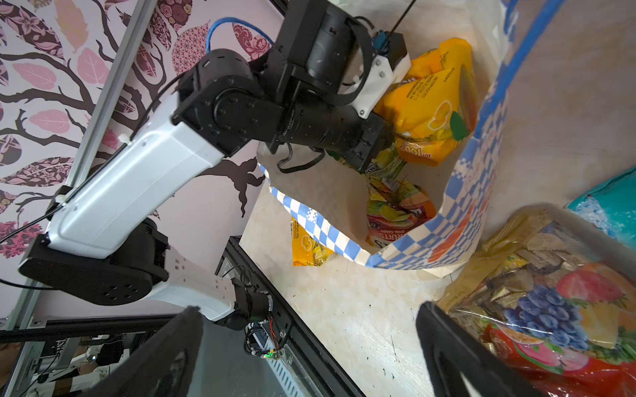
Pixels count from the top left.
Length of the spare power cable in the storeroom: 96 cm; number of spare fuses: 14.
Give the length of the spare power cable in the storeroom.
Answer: The spare power cable in the storeroom is 96 cm long.
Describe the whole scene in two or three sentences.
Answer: A black and white robot arm reaches into an open paper bag with a blue-and-white checked pattern, which has yellow and colourful packets inside. More packages lie on the pale surface to the right, including one with pictures of fruit on it. Behind the arm is a pale wall decorated with dark branches and pink and red leaf shapes.
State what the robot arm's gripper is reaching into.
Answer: The gripper is reaching into the open checked paper bag.
How far back from the lens is point (x=567, y=279)? In centimetres, please.
Answer: 22.0
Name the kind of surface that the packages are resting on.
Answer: A pale beige tabletop
Need depth of the blue-and-white checked paper bag near (x=464, y=219) from the camera. In centimetres, please.
Answer: 17.4
What's the range from the camera to the point near (x=396, y=213)? In centimetres, please.
Answer: 37.5
